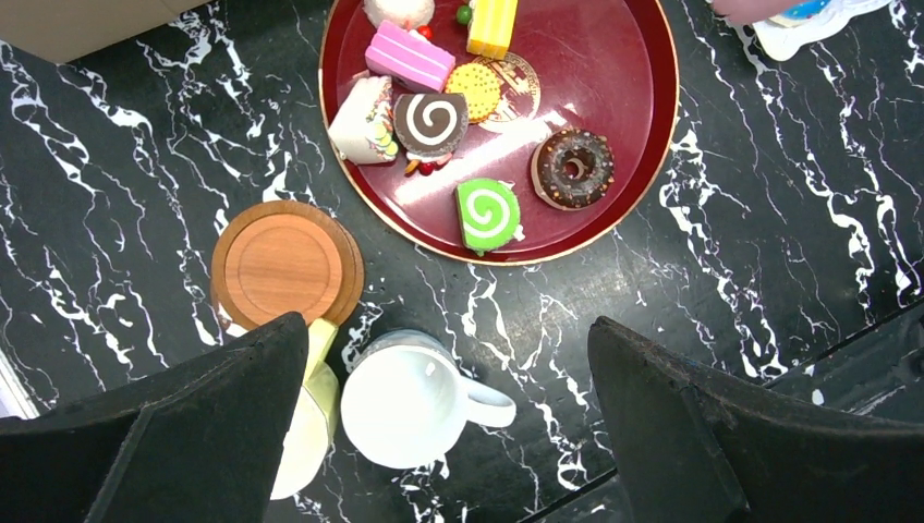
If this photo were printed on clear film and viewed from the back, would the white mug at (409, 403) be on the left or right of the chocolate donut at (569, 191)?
right
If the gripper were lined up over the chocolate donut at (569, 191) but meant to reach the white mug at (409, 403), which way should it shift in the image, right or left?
left
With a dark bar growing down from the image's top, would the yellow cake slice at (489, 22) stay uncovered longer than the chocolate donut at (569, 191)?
no
